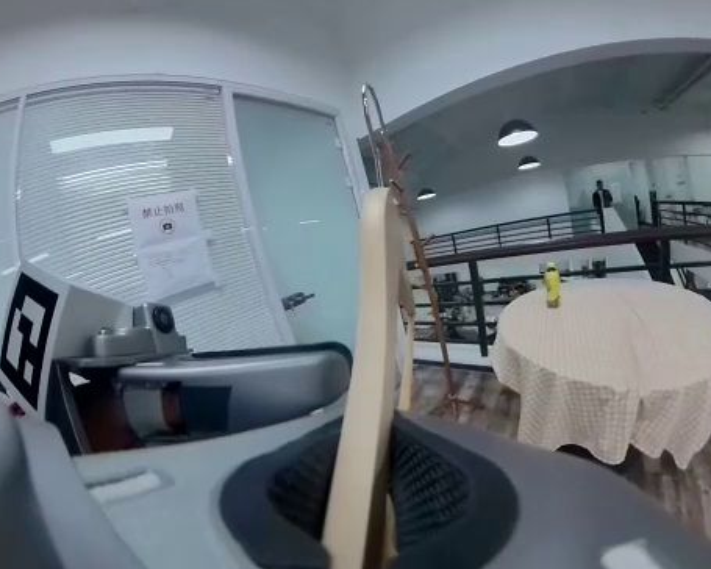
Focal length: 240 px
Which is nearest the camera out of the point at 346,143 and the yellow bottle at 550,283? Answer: The yellow bottle at 550,283 is the nearer one.
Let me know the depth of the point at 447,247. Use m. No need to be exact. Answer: Around 7.85 metres.
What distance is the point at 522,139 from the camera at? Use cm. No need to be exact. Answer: The camera is 244 centimetres from the point at 522,139.
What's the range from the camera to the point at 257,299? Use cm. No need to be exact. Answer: 128 centimetres from the camera.
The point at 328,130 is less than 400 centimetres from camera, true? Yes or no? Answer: yes
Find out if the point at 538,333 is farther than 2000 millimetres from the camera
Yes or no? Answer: no
